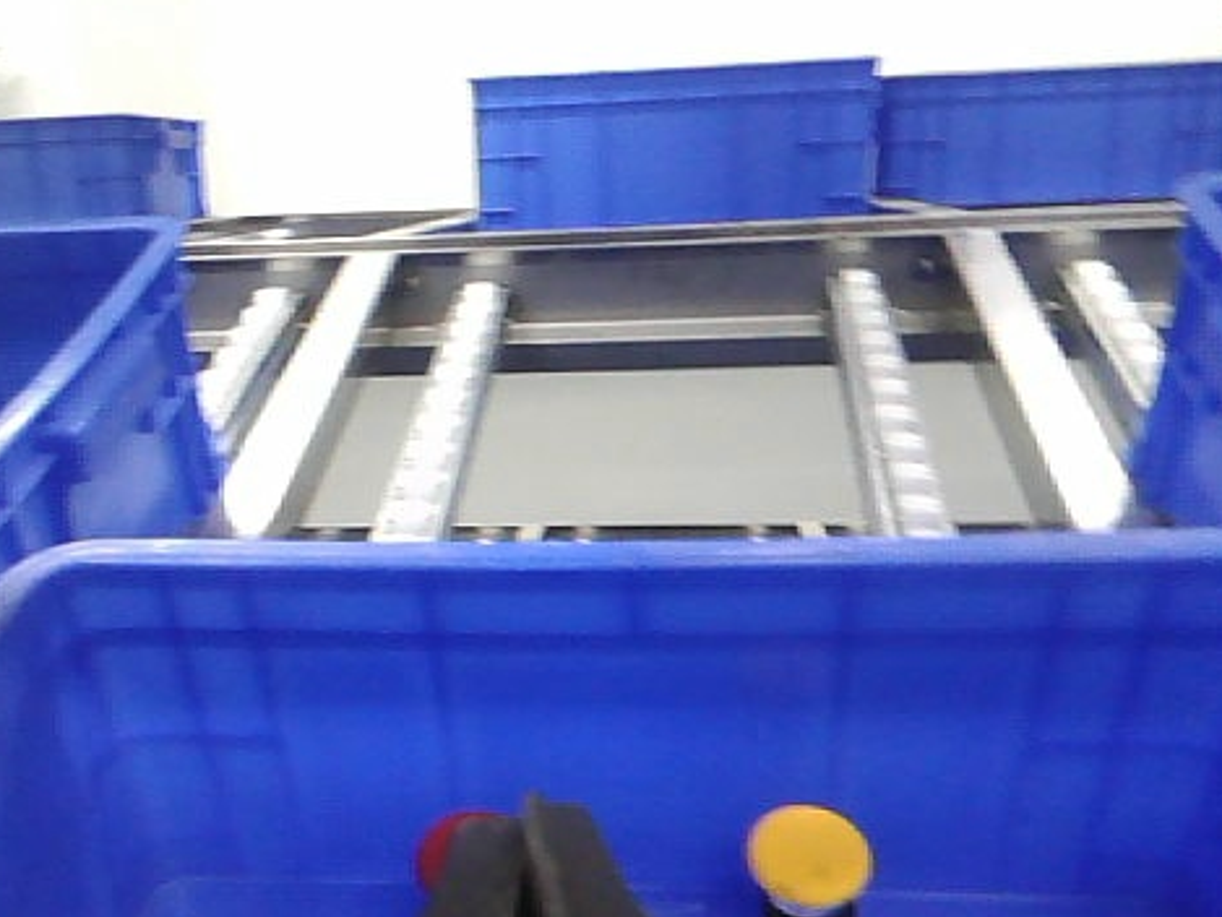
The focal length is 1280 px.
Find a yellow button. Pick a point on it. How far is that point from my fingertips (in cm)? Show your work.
Where the fingertips would meet: pixel (533, 910), depth ≈ 11.7 cm
Yellow button: pixel (806, 850), depth ≈ 41.7 cm
Forward = object depth − fingertip depth = 41.7 − 11.7 = 30.0 cm
Right of the fingertips ≈ 9.6 cm
Down from the fingertips ≈ 6.3 cm
Total distance = √(forward² + right² + down²) = √(30.0² + 9.6² + 6.3²) = 32.1 cm
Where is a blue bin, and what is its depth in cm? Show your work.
Position in the image: (772, 139)
Edges: (480, 156), (873, 136)
Size in the image = √((873 − 480)² + (156 − 136)²) = 394 px
Real size ≈ 42.4 cm
Distance from the camera = focal length × real size ÷ size in the image = 1280 × 42.4 ÷ 394 = 137.7 cm
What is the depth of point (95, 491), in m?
0.617
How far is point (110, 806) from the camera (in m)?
0.487
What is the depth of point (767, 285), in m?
1.064
